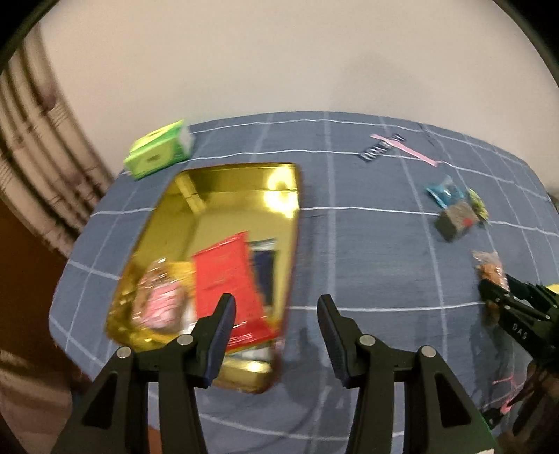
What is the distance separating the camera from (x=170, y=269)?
8.57 inches

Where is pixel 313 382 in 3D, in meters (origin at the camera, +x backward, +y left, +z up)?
(-0.154, -0.032, -0.122)

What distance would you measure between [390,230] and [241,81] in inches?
17.11

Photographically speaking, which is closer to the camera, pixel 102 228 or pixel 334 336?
pixel 334 336

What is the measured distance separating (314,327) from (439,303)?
0.137m

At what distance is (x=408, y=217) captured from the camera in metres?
0.232

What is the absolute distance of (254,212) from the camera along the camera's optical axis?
0.268 meters

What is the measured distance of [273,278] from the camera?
0.675 feet

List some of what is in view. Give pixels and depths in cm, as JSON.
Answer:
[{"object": "gold toffee tin", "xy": [224, 196], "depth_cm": 29.3}, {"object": "red packet", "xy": [224, 279], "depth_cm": 16.7}, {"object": "green box", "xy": [159, 150], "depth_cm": 34.1}, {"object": "pink-and-white wrapped sweet", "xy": [164, 304], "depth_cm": 16.1}]

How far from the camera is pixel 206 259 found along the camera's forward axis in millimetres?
189

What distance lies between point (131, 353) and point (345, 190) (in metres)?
0.279

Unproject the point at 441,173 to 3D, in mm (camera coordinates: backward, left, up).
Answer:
(-267, -276, 112)

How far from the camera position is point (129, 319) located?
18.4 cm

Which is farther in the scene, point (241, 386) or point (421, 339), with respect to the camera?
point (421, 339)

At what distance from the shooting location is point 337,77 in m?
0.343

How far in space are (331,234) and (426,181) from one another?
190 mm

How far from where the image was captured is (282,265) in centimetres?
22.2

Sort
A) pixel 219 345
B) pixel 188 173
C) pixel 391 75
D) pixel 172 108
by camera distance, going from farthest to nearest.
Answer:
pixel 172 108
pixel 391 75
pixel 188 173
pixel 219 345
